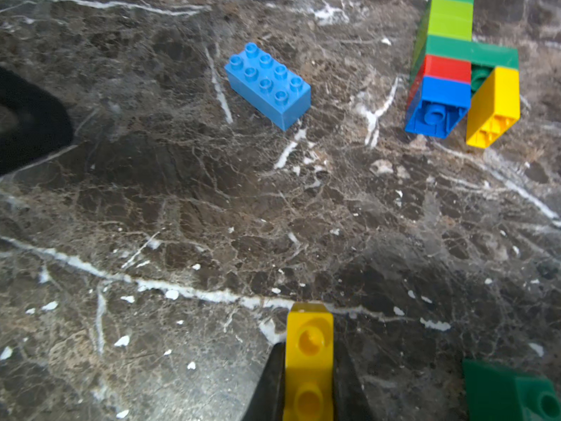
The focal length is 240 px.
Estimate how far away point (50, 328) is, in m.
0.145
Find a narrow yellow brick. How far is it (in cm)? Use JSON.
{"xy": [309, 339], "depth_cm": 7.8}
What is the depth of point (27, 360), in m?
0.140
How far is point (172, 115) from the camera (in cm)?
19.4
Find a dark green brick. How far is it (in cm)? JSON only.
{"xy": [508, 393], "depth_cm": 10.4}
